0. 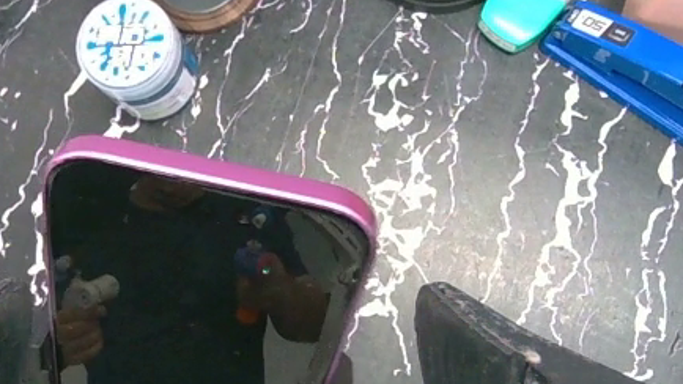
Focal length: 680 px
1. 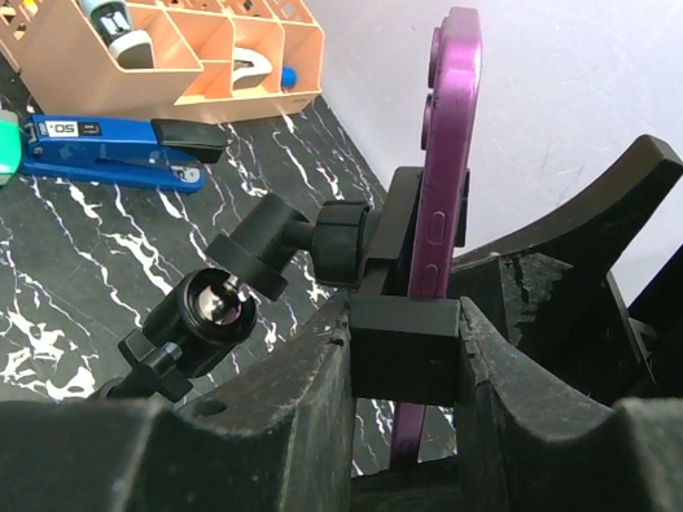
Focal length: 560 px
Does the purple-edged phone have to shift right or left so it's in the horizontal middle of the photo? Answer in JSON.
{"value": "left"}

